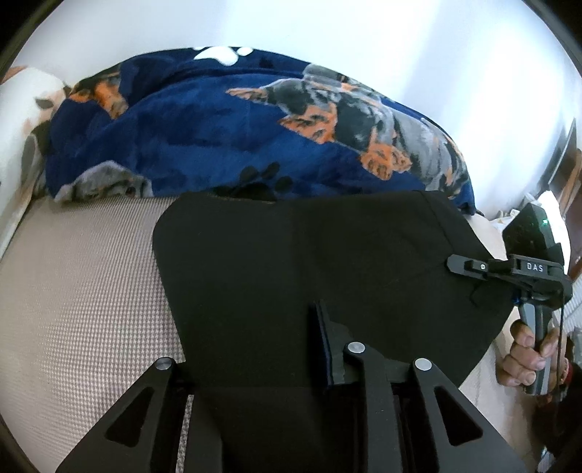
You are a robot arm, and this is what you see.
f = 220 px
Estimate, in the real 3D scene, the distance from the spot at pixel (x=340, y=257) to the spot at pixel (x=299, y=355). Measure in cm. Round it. That's roughly 8cm.
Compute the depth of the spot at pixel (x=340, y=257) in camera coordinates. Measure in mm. Estimated at 163mm.
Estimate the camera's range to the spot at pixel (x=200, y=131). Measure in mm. 175mm, roughly.
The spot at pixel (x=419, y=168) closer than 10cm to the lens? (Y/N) N.
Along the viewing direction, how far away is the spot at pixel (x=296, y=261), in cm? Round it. About 15cm.
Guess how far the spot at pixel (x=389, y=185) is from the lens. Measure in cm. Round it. Depth: 27cm.
